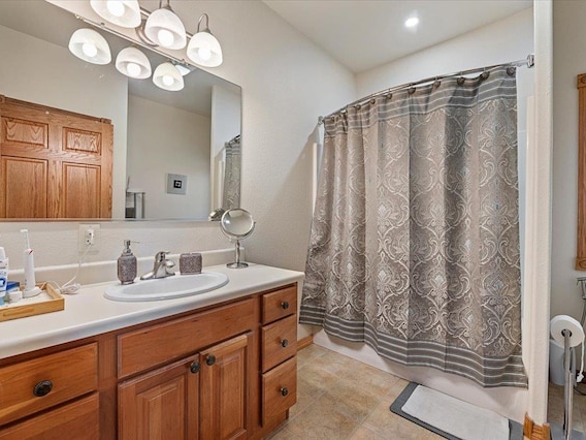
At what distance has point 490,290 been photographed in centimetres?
156

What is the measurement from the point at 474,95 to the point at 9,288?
2.38 m

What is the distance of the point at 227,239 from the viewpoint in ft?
6.05

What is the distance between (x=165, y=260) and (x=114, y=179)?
0.47 m

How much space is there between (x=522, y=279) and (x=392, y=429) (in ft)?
3.48

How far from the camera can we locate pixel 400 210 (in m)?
1.87

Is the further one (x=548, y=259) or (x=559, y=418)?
(x=559, y=418)

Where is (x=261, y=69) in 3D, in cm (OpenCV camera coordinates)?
(-23, -108, 205)

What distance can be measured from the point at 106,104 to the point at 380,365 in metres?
2.32

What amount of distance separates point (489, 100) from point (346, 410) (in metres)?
1.94

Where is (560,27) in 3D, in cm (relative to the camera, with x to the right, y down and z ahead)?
(188, -135, 202)

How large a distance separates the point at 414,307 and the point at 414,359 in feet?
1.07

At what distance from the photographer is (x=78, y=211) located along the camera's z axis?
1.27m

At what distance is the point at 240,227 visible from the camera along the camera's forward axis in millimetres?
1778

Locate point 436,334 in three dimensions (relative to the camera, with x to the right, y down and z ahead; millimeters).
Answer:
(878, 696, 1748)

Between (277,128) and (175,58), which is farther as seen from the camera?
(277,128)

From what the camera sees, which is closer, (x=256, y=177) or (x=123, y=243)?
(x=123, y=243)

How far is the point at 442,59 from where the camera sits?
7.95 ft

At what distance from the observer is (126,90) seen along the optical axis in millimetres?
1416

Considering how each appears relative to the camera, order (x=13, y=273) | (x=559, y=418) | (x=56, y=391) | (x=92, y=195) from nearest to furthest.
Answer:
(x=56, y=391)
(x=13, y=273)
(x=92, y=195)
(x=559, y=418)

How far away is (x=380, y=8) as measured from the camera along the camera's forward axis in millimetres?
2036

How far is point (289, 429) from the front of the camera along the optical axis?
1.51 metres

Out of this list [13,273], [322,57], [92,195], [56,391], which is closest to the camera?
[56,391]
